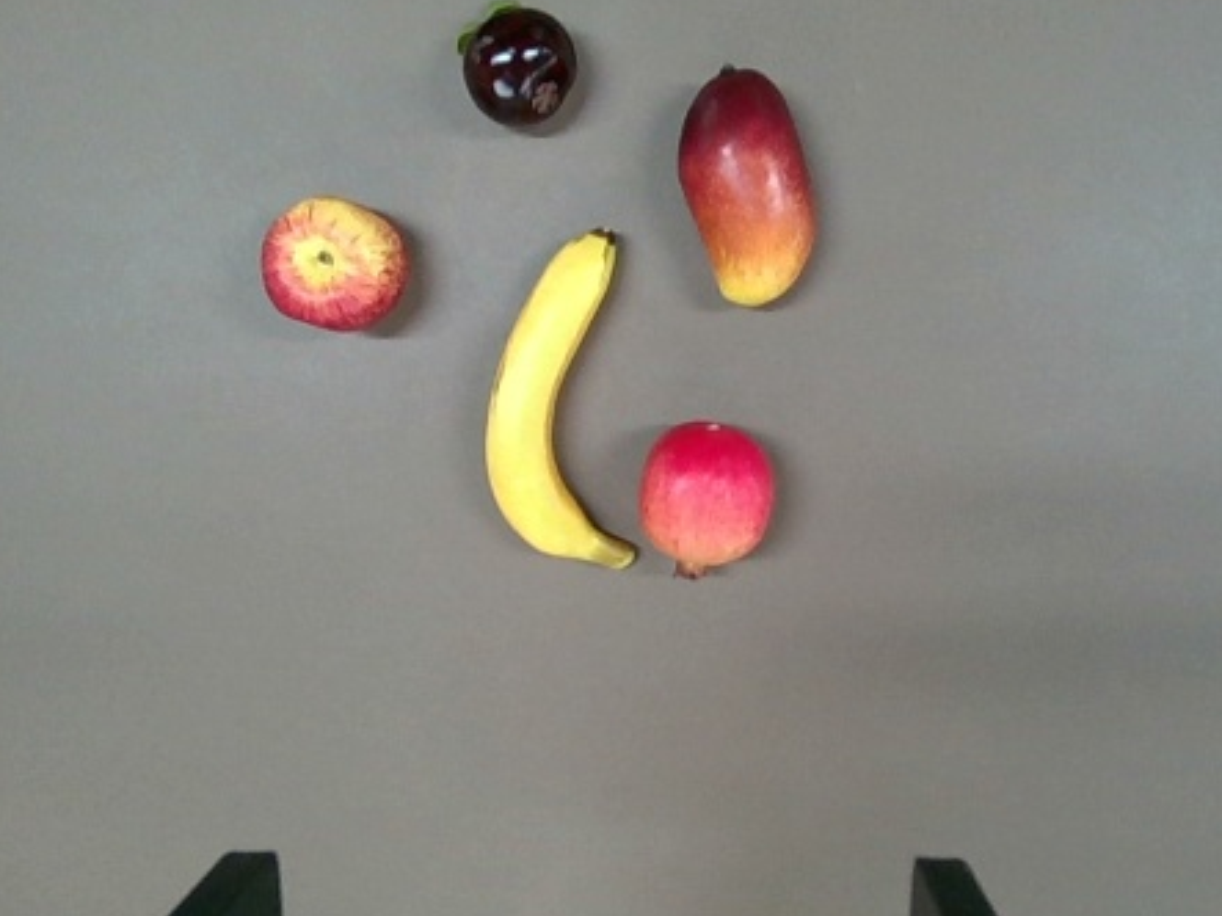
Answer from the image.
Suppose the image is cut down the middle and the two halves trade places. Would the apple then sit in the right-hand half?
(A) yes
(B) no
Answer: A
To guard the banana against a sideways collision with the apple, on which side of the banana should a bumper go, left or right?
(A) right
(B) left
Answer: B
